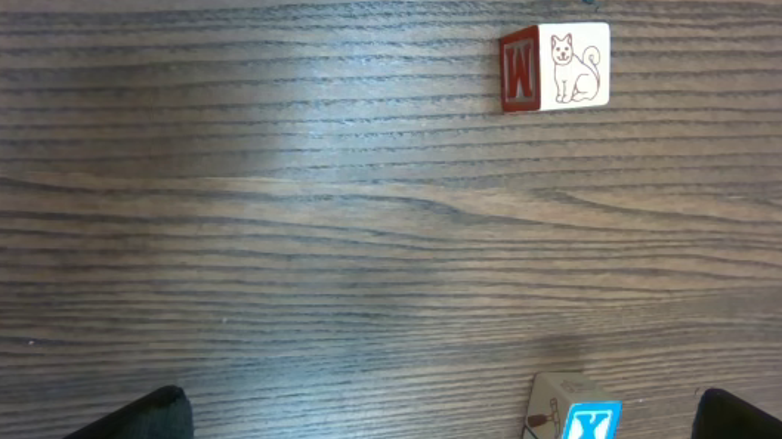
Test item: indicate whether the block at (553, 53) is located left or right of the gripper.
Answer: Hmm, right.
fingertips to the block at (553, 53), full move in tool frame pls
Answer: Move the gripper 0.042 m to the right, 0.058 m up and 0.113 m forward.
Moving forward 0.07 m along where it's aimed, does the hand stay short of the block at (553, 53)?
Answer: Yes.
